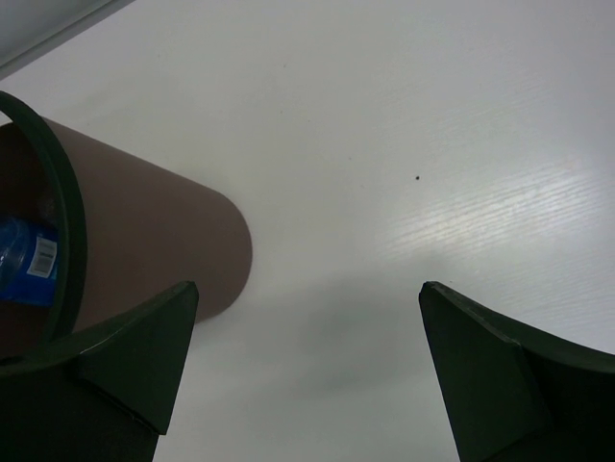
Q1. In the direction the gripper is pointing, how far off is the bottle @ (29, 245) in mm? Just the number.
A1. 102

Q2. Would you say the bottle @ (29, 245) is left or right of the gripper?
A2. left

